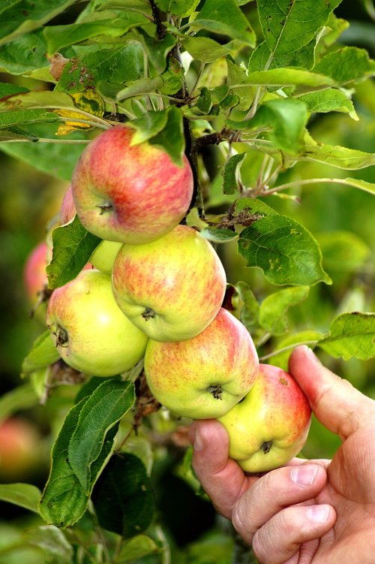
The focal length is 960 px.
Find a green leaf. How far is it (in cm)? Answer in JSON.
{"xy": [61, 472], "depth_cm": 56.2}
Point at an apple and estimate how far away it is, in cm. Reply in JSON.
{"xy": [130, 188], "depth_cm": 50.2}
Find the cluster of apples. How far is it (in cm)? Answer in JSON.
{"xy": [166, 303], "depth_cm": 53.0}
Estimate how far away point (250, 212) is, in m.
0.568
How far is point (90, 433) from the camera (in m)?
0.552
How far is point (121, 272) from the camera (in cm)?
53.6
